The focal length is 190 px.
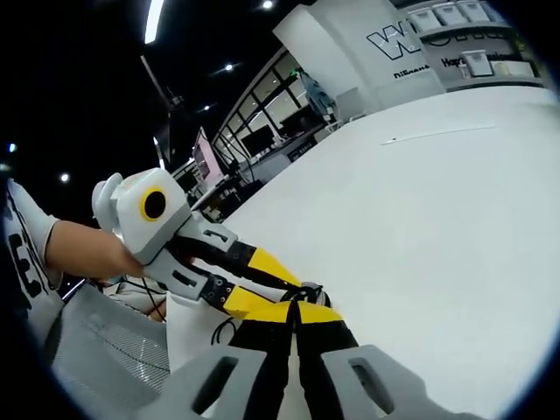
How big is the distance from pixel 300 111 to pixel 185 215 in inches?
112.48

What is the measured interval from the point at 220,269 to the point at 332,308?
9.53 inches

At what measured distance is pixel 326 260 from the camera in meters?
0.19

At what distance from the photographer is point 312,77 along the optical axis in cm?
192.3

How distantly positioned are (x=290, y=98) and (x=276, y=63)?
32.18 inches

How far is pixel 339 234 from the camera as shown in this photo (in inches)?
8.22

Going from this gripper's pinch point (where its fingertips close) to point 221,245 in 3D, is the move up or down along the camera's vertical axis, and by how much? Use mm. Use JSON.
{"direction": "up", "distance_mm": 35}

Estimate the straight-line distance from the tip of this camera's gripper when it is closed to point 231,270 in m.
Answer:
0.06

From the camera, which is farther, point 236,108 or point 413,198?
point 236,108

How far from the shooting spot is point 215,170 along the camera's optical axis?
725mm

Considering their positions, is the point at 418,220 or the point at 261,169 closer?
the point at 418,220

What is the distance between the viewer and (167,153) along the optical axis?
781mm

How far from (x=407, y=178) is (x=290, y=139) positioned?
88.23 inches

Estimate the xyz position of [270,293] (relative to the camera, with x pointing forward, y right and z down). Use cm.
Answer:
(19.1, -1.9, 8.6)

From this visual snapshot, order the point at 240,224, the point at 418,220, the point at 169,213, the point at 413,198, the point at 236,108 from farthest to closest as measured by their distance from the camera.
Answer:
the point at 236,108, the point at 240,224, the point at 413,198, the point at 418,220, the point at 169,213

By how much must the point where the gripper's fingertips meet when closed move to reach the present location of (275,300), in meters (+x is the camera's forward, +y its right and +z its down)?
(0.051, -0.017, 0.026)

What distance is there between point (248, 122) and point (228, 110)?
60.1 centimetres

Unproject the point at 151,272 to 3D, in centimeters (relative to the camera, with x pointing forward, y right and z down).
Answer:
(11.5, -11.0, 4.6)

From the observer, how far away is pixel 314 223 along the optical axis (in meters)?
0.26

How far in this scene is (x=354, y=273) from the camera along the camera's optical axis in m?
0.15

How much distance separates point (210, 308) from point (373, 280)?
8.65 inches

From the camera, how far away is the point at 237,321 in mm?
178

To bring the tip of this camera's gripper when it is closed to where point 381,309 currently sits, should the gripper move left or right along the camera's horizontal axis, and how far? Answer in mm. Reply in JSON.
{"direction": "right", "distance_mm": 61}

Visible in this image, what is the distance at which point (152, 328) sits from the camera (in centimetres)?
22.5

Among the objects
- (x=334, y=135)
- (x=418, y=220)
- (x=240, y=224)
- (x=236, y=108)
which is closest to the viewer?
(x=418, y=220)

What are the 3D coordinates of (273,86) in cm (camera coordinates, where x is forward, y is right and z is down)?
(307.7, -29.6, -260.2)

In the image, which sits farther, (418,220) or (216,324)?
(216,324)
